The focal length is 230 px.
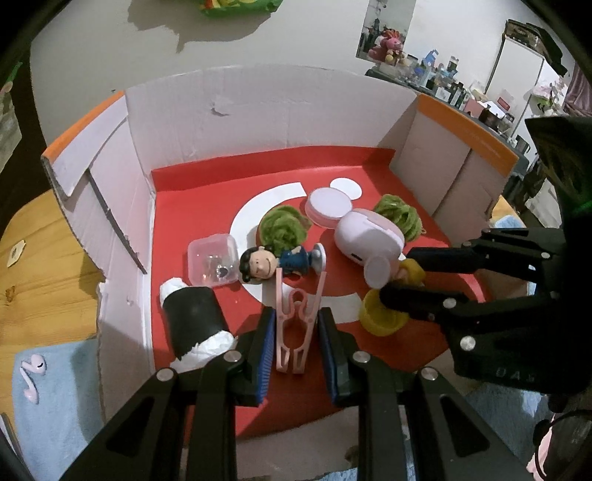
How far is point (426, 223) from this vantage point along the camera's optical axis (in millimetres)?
198

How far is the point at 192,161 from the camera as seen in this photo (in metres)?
0.17

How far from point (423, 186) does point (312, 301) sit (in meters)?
0.18

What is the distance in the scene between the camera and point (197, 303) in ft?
0.37

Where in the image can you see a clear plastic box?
(210, 259)

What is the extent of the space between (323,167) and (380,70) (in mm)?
1215

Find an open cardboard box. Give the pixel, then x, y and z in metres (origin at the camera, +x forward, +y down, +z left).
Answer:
(258, 111), at (0.160, -0.121, 0.032)

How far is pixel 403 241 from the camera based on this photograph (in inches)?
5.92

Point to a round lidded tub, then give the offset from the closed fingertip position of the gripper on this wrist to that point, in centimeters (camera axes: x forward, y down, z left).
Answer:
(329, 207), offset (4.9, -7.4, -2.7)

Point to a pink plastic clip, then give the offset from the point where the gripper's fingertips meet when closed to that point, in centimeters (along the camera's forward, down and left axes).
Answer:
(292, 326), offset (-0.4, 0.5, 0.2)

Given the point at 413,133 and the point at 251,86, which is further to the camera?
the point at 413,133

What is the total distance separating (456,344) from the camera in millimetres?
71

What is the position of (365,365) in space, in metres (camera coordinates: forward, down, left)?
(0.073, 0.039, -0.025)

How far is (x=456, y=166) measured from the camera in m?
0.17

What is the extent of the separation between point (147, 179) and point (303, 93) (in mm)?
155

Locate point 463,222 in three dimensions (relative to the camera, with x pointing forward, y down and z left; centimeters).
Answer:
(17.5, -3.3, -16.2)

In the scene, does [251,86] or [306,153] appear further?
[306,153]

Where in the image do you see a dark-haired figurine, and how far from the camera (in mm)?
[273,263], 135 mm

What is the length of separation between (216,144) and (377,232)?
0.488 ft

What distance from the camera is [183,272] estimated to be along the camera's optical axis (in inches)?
5.63

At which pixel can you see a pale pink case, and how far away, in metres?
(370, 233), 0.151 metres

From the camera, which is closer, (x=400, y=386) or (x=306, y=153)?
(x=400, y=386)

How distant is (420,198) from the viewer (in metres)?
0.22
